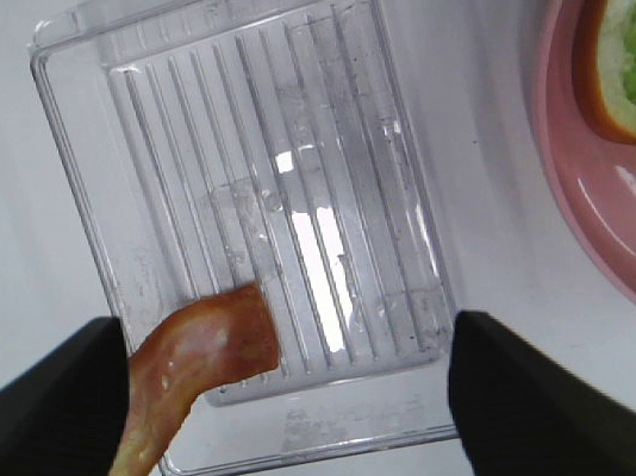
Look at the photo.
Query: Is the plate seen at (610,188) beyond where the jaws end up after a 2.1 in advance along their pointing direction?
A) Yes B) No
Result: A
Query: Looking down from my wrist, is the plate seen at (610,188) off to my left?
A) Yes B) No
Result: B
